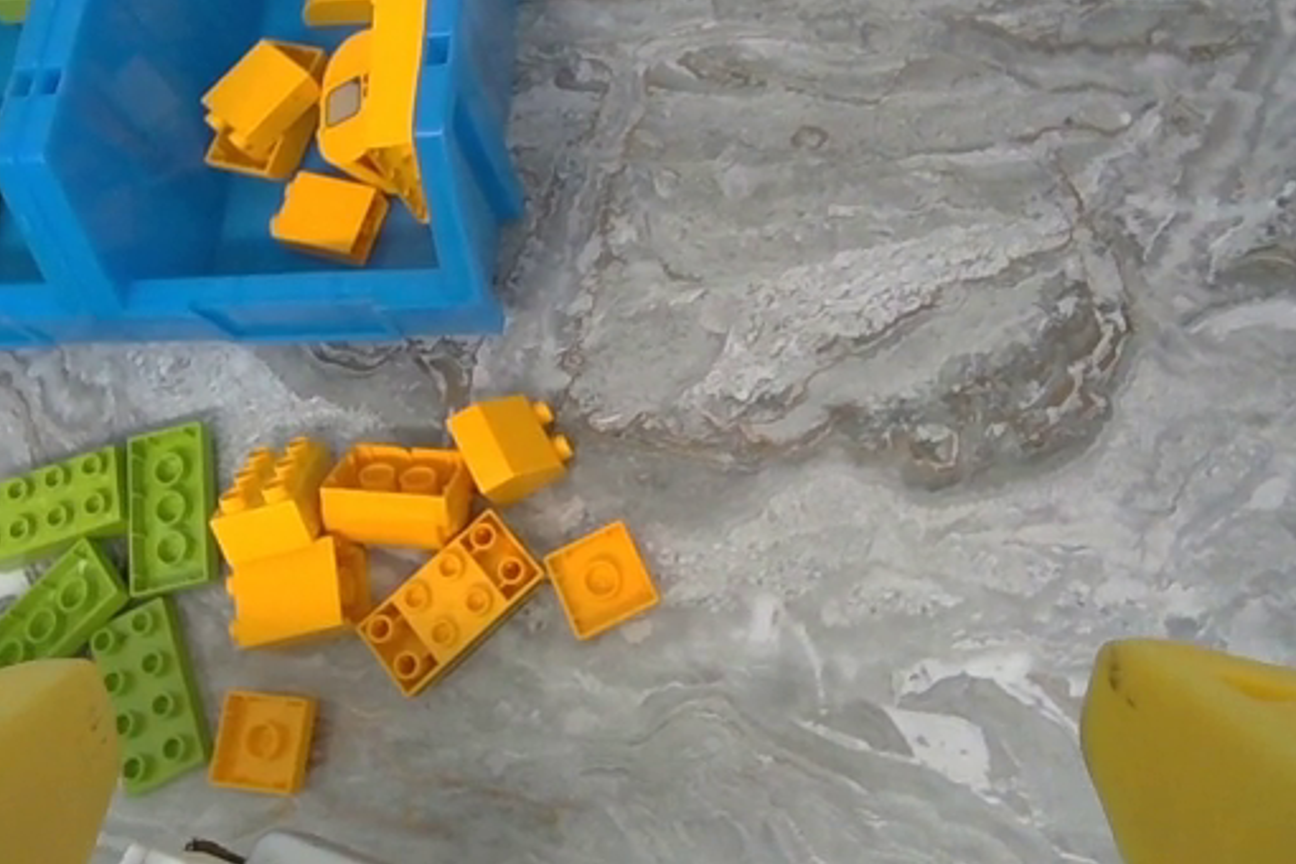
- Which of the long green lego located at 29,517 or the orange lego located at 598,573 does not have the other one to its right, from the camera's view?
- the orange lego
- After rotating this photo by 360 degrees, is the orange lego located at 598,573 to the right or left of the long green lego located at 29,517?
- right
